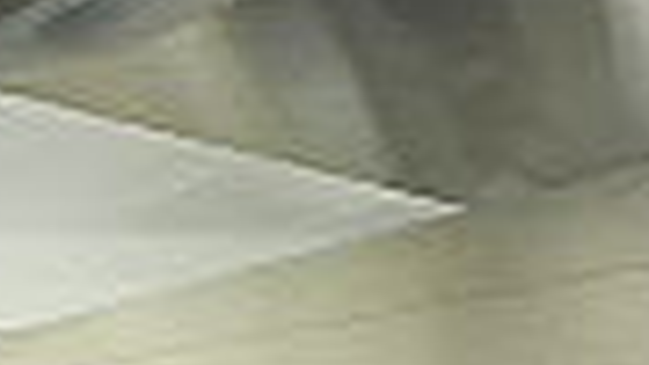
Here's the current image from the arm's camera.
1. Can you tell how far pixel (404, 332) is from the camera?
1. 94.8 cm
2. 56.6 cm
1. 94.8 cm
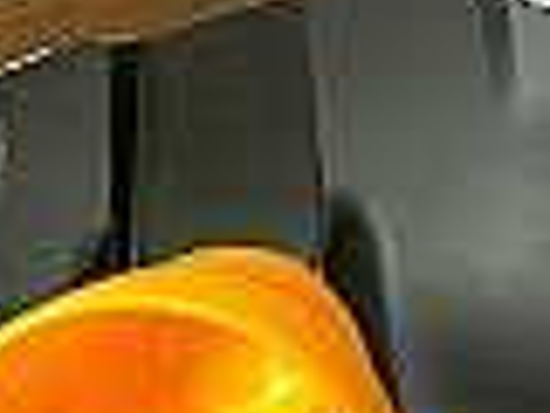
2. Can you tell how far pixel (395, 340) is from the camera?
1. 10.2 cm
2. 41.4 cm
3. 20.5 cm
2. 41.4 cm
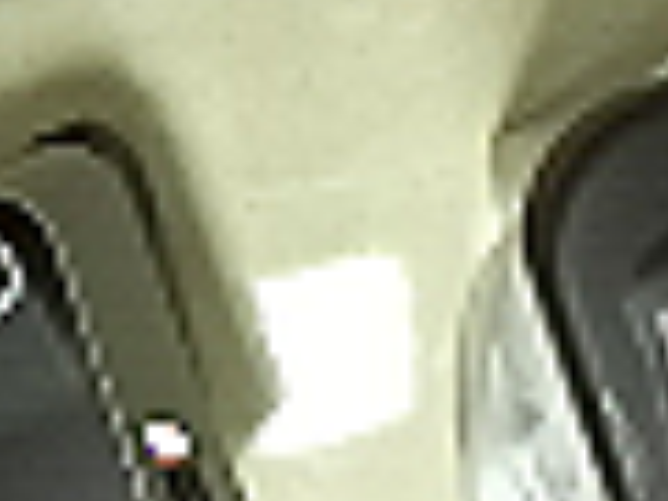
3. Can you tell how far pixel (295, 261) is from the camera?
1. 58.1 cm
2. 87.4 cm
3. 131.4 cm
2. 87.4 cm
